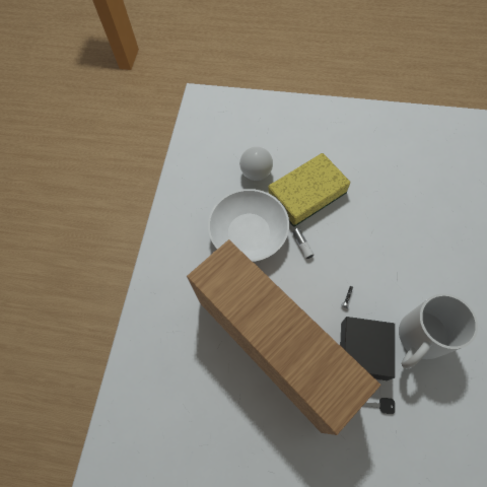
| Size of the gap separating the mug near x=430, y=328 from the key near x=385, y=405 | 4.7 cm |
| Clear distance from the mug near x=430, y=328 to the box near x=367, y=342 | 0.8 cm |
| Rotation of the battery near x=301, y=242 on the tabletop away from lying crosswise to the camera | 67° |
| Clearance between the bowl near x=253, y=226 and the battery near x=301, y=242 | 1.8 cm |
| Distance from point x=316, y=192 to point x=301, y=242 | 8.6 cm |
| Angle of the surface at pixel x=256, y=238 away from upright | 90° |
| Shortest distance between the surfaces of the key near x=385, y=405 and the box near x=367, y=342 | 2.2 cm |
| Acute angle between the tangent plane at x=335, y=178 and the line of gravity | 90° |
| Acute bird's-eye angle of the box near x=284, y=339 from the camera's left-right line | 47° |
